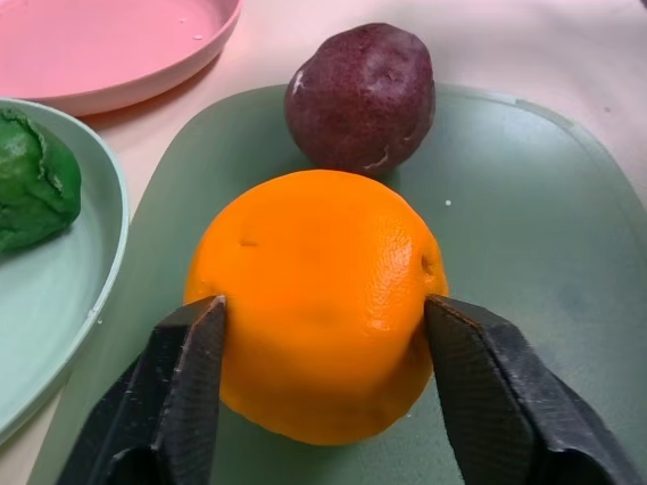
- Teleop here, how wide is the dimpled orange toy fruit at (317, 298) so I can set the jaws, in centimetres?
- Around 5.9 centimetres
